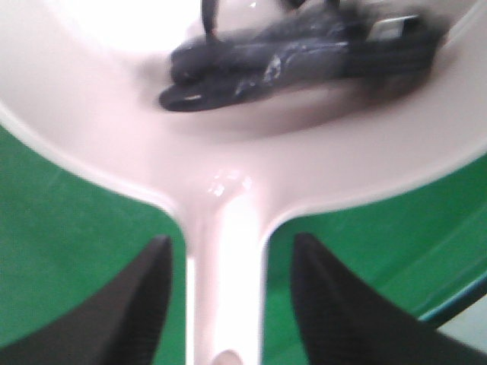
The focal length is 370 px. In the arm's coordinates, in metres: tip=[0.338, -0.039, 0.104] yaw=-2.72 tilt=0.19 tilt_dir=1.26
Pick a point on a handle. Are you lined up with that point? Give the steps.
Handle: at (224, 288)
Going straight down, the gripper lands at: (232, 259)
Offset right in the picture ≈ -0.002 m
Offset up in the picture ≈ -0.006 m
Picture right, in the arm's axes = (cos(yaw), sin(yaw)) = (cos(-2.72), sin(-2.72)) = (-0.912, -0.409)
Picture up, in the arm's axes = (-sin(yaw), cos(yaw)) = (0.409, -0.912)
Move = offset right · picture right + offset up · picture up = -0.002 · (-0.912, -0.409) + (-0.006) · (0.409, -0.912) = (-0.001, 0.006) m
New position = tip + move = (0.338, -0.039) + (-0.001, 0.006) = (0.337, -0.033) m
Length of the move = √((-0.001)² + 0.006²) = 0.006 m
Lined up (within 0.02 m)? 0.006 < 0.02, so yes
